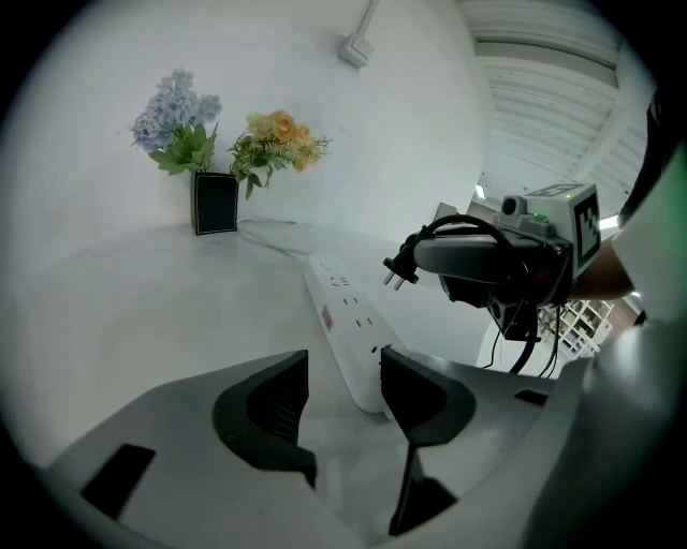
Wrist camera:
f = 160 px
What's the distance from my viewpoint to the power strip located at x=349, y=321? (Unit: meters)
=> about 0.148 m
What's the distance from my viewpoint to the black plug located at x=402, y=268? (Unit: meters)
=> about 0.135 m
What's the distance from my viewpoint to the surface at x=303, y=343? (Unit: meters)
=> about 0.151 m
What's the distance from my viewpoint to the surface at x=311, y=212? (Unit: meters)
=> about 0.518 m
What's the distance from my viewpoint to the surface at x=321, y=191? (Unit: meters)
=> about 0.498 m
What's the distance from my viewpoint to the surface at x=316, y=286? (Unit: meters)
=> about 0.196 m
